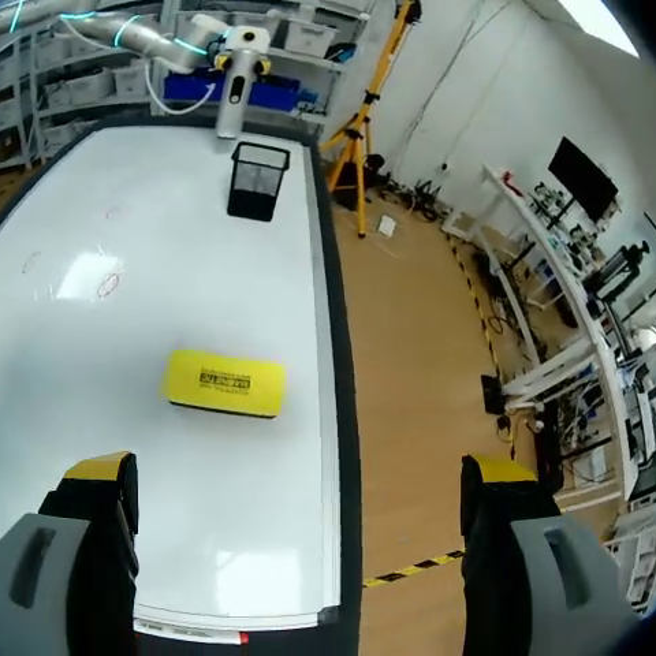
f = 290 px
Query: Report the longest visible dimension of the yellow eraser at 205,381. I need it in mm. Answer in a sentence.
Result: It measures roughly 108 millimeters.
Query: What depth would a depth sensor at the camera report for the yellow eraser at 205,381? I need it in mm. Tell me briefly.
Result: Depth: 244 millimeters.
